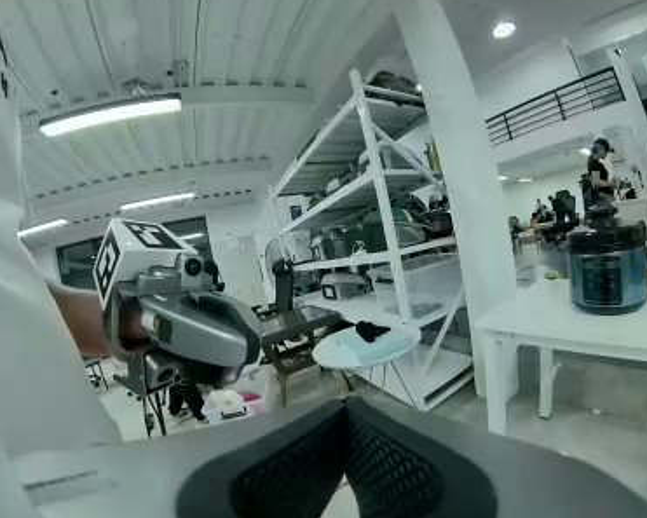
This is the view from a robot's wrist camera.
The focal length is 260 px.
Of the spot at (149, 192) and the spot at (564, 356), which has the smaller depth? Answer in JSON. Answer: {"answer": "spot at (564, 356)"}
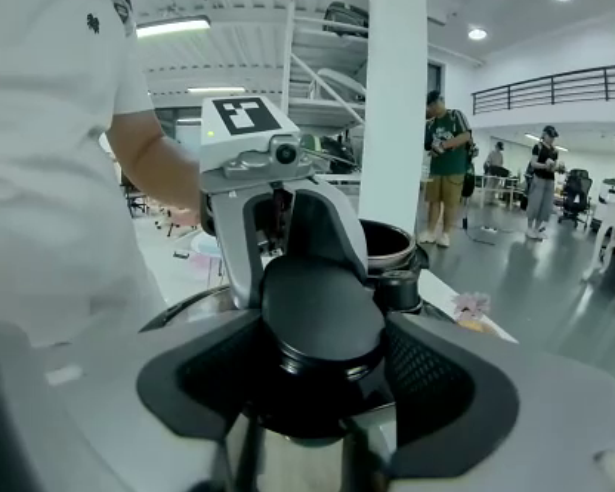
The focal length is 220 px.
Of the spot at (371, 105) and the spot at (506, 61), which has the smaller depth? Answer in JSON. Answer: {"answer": "spot at (371, 105)"}
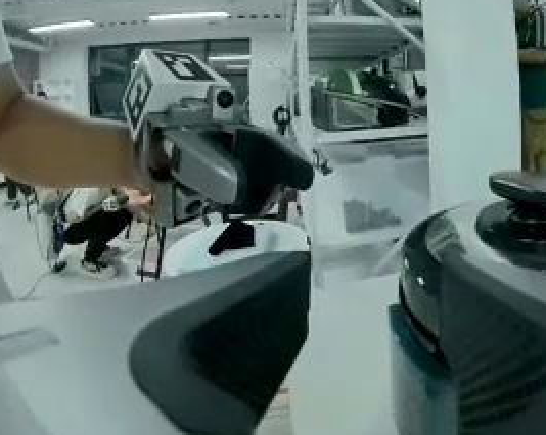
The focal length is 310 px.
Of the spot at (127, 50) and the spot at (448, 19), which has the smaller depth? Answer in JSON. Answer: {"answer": "spot at (448, 19)"}
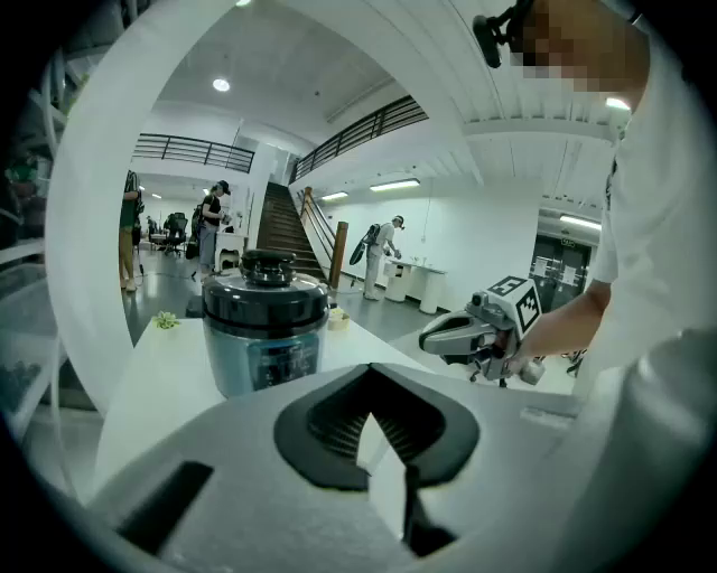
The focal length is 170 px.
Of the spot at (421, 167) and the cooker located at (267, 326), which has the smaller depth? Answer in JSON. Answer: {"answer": "cooker located at (267, 326)"}
